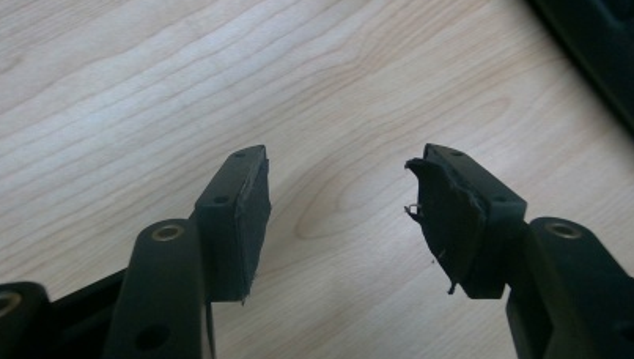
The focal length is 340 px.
Where along the depth axis is the surface at (65, 241), counting from the camera?
[A] 142 millimetres
[B] 245 millimetres
=> [A]
From the surface at (521, 233), how far is the surface at (65, 241)?
[A] 43 millimetres
[B] 165 millimetres
[C] 84 millimetres
=> [B]
Which is the more distant of the surface at (521, 233) and the surface at (606, 46)?
[A] the surface at (606, 46)
[B] the surface at (521, 233)
=> [A]
From the camera, how far is the surface at (29, 347)?
[A] 102 millimetres
[B] 54 millimetres
[C] 28 millimetres
=> [B]
Roughly how far is the surface at (313, 243) from the surface at (606, 46) in the actual scene?
[A] 244 millimetres
[B] 363 millimetres
[C] 110 millimetres
[D] 164 millimetres
=> [D]
distance camera the surface at (321, 219)
[A] 73 millimetres
[B] 154 millimetres
[C] 34 millimetres
[D] 328 millimetres
=> [B]
Need depth of the surface at (313, 243) from the camera.
[A] 652 millimetres
[B] 316 millimetres
[C] 1348 millimetres
[D] 153 millimetres
=> [D]
Tell me the distance between the camera and the surface at (452, 63).
[A] 265 millimetres
[B] 169 millimetres
=> [B]
